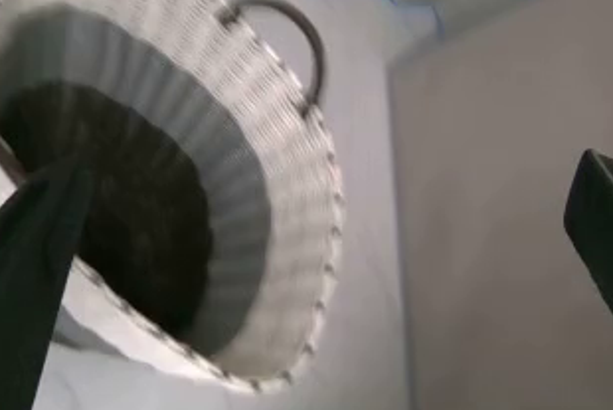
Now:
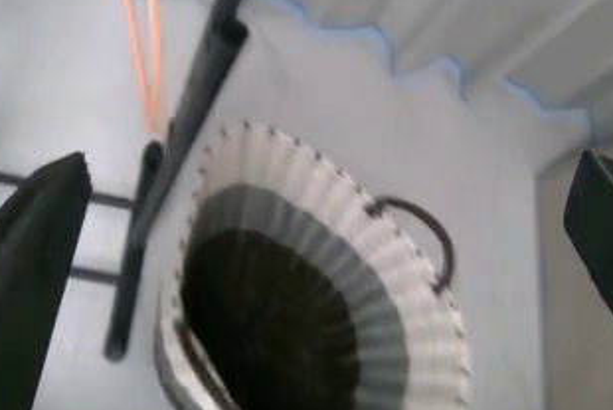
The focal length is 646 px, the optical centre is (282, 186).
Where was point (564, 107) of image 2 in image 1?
[412, 3]
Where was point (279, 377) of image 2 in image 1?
[119, 265]
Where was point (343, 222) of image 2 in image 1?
[191, 47]
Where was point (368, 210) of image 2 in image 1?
[223, 20]
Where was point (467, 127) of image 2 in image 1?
[317, 14]
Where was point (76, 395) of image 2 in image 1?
out of view
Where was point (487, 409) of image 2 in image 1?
[346, 299]
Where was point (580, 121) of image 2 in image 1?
[427, 18]
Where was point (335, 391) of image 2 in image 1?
[185, 271]
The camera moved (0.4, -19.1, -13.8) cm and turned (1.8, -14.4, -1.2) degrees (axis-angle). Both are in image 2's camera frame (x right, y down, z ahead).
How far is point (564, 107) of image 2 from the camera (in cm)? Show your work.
Same point in image 1: (412, 3)
Lens distortion: small
Without the rotation = (412, 3) rotated by (-1.8, 14.4, 1.2) degrees = (596, 14)
Shift in y = 14 - 107 = -93 px
Pixels from centre = 14 - 186 = -172 px
Depth = (focal length · move down - pixels from centre · move ahead) / shift = (646 · (-19.1) - (-172) · (-13.8)) / (-93) = (-12338.6 - 2373.6) / (-93) = -14712.2 / (-93) = 158.2 cm
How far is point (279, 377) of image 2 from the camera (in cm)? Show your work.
Same point in image 1: (119, 265)
Lens distortion: small
Without the rotation = (119, 265) rotated by (-1.8, 14.4, 1.2) degrees = (283, 281)
Shift in y = 281 - 377 = -96 px
Pixels from centre = 281 - 186 = 95 px
Depth = (focal length · move down - pixels from centre · move ahead) / shift = (646 · (-19.1) - 95 · (-13.8)) / (-96) = (-12338.6 - (-1311)) / (-96) = -11027.6 / (-96) = 114.9 cm
